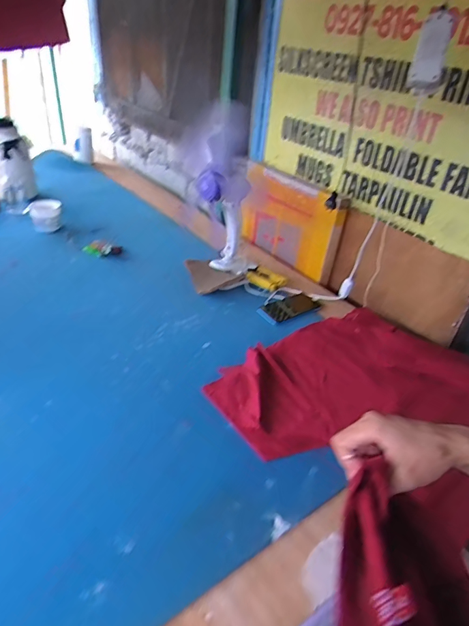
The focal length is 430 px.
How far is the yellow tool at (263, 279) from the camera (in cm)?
119.7
